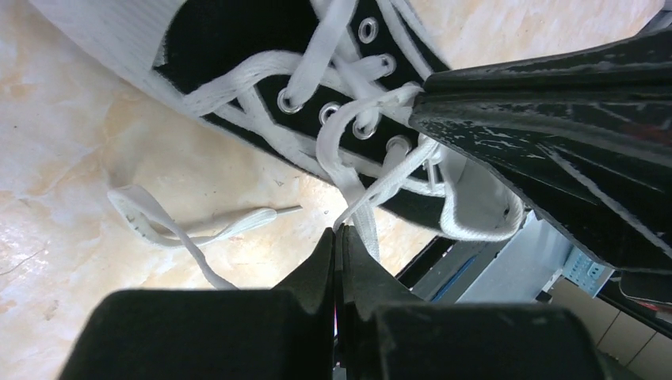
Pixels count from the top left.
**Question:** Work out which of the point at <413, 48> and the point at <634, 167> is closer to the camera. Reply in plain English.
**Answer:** It's the point at <634, 167>.

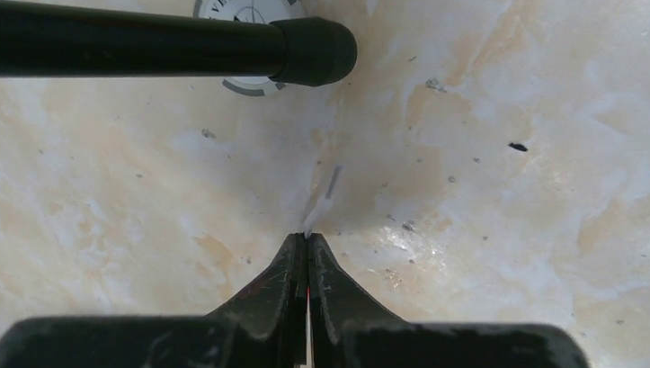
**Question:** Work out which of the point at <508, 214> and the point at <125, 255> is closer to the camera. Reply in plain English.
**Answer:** It's the point at <508, 214>.

